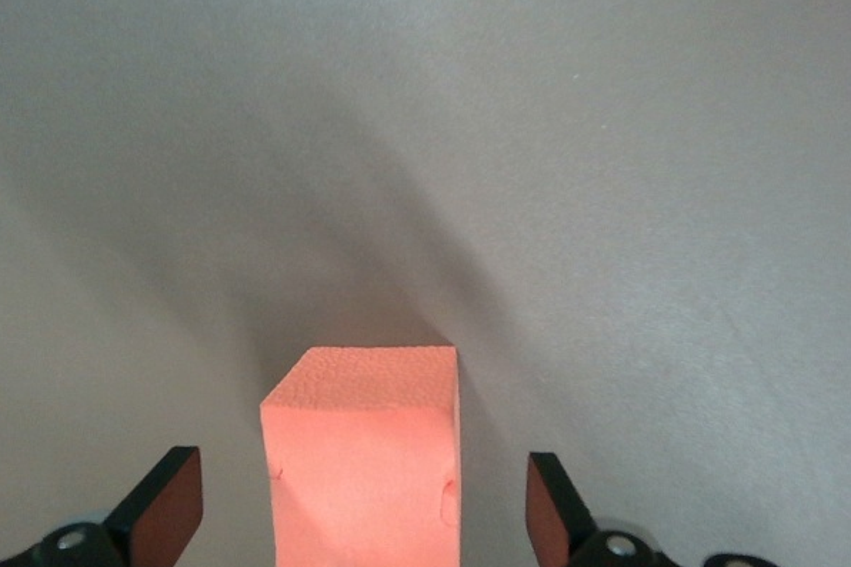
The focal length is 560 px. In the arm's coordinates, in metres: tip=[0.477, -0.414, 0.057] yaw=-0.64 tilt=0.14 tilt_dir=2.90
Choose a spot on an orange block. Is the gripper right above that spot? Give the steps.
Orange block: at (364, 476)
Spot straight below the gripper: (365, 483)
Gap right in the image ≈ 0.001 m
Gap up in the image ≈ 0.006 m
Image right, in the arm's axes = (cos(yaw), sin(yaw)) = (cos(-0.64), sin(-0.64)) = (0.802, -0.597)
Image up, in the arm's axes = (-sin(yaw), cos(yaw)) = (0.597, 0.802)
Move = gap right × image right + gap up × image up = 0.001 × (0.802, -0.597) + 0.006 × (0.597, 0.802) = (0.004, 0.004) m
Goal = tip + move = (0.477, -0.414) + (0.004, 0.004) = (0.481, -0.410) m
Length of the move = √(0.004² + 0.004²) = 0.006 m
Lined up (within 0.02 m)? 0.006 < 0.02, so yes
